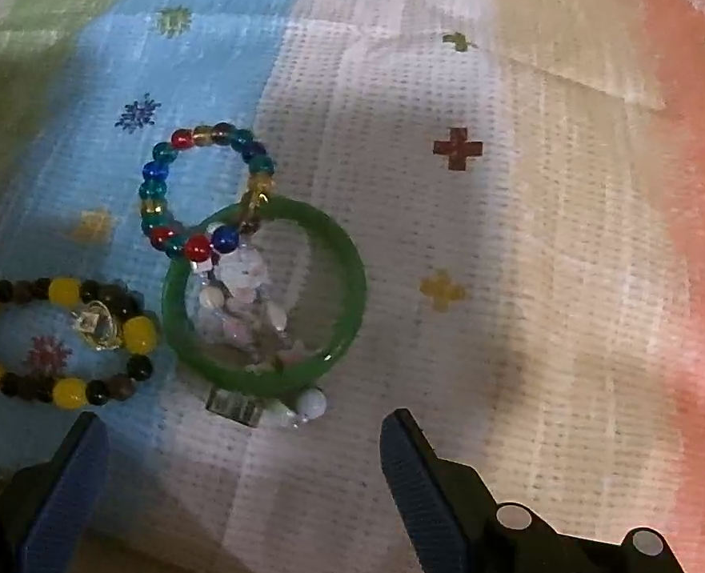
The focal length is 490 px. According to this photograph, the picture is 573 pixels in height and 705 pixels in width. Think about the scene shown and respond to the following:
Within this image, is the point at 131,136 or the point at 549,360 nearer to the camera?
the point at 549,360

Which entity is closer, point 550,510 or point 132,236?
point 550,510

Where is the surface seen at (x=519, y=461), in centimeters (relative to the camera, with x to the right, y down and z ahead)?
(6.0, 5.9, 15.7)

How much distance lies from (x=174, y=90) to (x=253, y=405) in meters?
0.15

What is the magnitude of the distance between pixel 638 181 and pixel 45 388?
263mm

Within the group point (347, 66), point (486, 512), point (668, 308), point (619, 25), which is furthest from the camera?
point (619, 25)

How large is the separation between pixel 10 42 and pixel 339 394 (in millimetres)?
277

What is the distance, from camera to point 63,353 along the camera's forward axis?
167 mm

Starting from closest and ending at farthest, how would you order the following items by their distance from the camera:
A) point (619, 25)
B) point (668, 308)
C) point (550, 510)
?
point (550, 510) < point (668, 308) < point (619, 25)

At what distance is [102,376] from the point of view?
0.17 m

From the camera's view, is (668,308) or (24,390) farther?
(668,308)

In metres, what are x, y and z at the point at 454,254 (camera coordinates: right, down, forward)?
(0.038, -0.012, 0.179)

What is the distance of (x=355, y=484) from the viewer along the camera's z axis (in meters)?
0.15

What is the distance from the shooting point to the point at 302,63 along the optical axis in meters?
0.21

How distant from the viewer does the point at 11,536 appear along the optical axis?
5.9cm

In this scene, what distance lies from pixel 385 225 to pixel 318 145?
43 millimetres

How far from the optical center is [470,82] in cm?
20.2

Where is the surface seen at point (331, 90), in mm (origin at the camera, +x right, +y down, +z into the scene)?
(-6, -84, 201)

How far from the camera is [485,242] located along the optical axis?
0.18m

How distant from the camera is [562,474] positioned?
156 millimetres

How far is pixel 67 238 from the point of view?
0.18 m

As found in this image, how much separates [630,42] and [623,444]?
20.8 centimetres

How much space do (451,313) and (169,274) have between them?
0.10m
